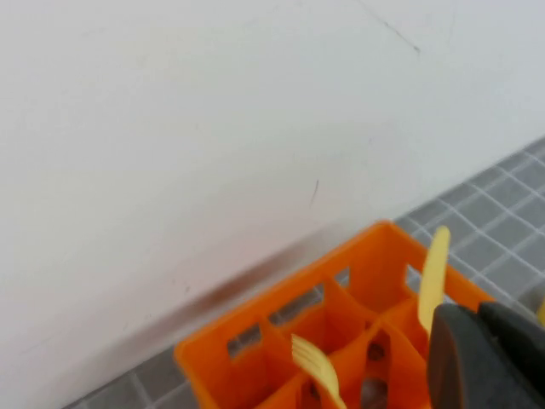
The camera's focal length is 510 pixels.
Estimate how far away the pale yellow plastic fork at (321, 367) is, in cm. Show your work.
Actual size ~ 1.5 cm
Edges: (312, 377), (329, 361)
Apparent size = sqrt((329 - 312)**2 + (377 - 361)**2) = 23 px
Distance = focal length * actual size / apparent size = 510 * 1.5 / 23 = 33.3 cm
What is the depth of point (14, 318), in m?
0.405
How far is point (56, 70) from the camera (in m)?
0.297
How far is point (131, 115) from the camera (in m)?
0.345
